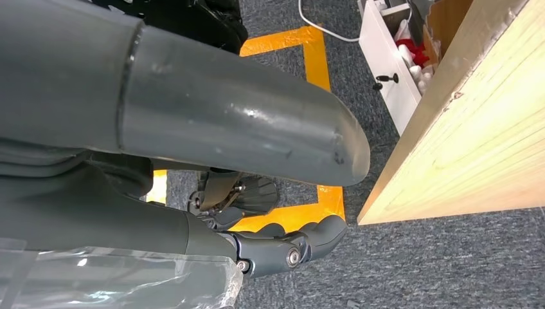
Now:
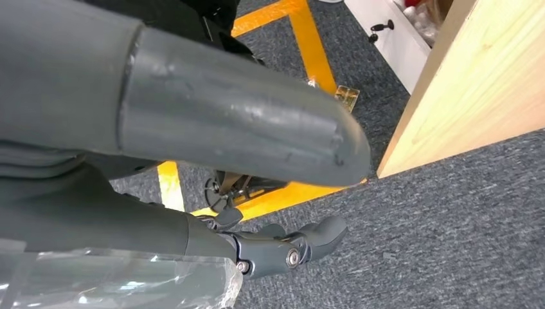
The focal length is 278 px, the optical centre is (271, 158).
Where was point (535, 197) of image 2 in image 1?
[507, 276]
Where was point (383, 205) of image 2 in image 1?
[357, 252]
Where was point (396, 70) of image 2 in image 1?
[395, 120]
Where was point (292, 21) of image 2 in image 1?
[305, 51]
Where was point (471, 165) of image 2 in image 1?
[450, 230]
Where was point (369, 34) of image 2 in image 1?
[375, 80]
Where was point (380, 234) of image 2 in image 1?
[349, 281]
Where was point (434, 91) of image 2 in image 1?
[395, 186]
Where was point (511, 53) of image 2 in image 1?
[468, 171]
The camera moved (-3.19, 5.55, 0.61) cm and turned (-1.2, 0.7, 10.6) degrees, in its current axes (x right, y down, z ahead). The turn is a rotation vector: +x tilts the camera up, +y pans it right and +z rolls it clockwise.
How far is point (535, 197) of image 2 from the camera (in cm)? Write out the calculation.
Same point in image 1: (507, 276)
Lens distortion: small
Corrected for the turn = (507, 276) rotated by (1.2, -0.7, -10.6) degrees = (516, 224)
Parallax in y = 224 − 197 = 27 px
Pixels from centre = 224 − 158 = 66 px
Depth = (focal length × move down − pixels from centre × move ahead) / parallax = (278 × 5.55 − 66 × 0.61) / 27 = (1542.9 − 40.26) / 27 = 1502.64 / 27 = 55.7 cm
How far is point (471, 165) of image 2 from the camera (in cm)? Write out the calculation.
Same point in image 1: (450, 230)
Lens distortion: small
Corrected for the turn = (450, 230) rotated by (1.2, -0.7, -10.6) degrees = (454, 190)
Parallax in y = 190 − 165 = 25 px
Pixels from centre = 190 − 158 = 32 px
Depth = (focal length × move down − pixels from centre × move ahead) / parallax = (278 × 5.55 − 32 × 0.61) / 25 = (1542.9 − 19.52) / 25 = 1523.38 / 25 = 60.9 cm
